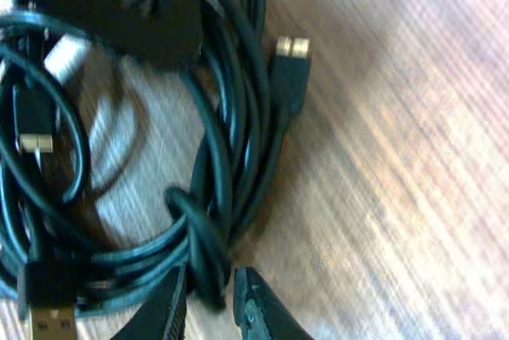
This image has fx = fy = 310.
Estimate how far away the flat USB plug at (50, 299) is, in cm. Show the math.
Real size ≈ 1.9 cm
Opposite edges: (19, 301), (75, 299)
Apparent size = √((75 − 19)² + (301 − 299)²) = 56 px
Depth = focal length × real size ÷ apparent size = 310 × 1.9 ÷ 56 = 10.5 cm
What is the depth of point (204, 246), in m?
0.101
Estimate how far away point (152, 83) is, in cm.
13.2
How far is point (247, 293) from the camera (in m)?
0.079
